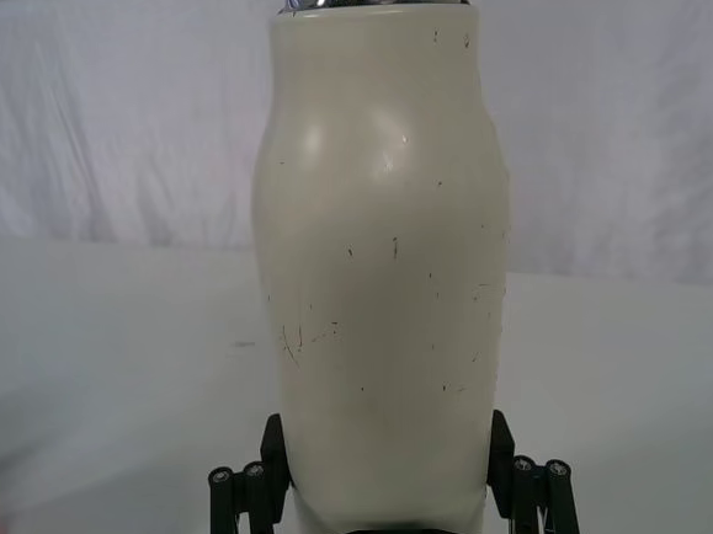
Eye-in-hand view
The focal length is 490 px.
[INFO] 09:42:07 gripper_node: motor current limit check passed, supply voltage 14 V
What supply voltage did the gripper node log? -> 14 V
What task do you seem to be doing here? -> Grasping a bottle-like container
Let me know the depth of pixel (682, 209). I need it in cm. Number only. -> 43.7
Identify the one closer to the camera: pixel (709, 246) or pixel (182, 58). -> pixel (709, 246)
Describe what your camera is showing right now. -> A scuffed cream-coloured, bottle-like container stands between two black gripper fingers on a white surface, with pale wrinkled fabric behind it.
I need to know if the thermos at (382, 277) is closer than 6 centimeters to the camera. Return a boolean. -> false
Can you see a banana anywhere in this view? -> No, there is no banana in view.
Which is farther from the spot the photo was taken from, pixel (301, 343) or pixel (240, 462)? -> pixel (240, 462)
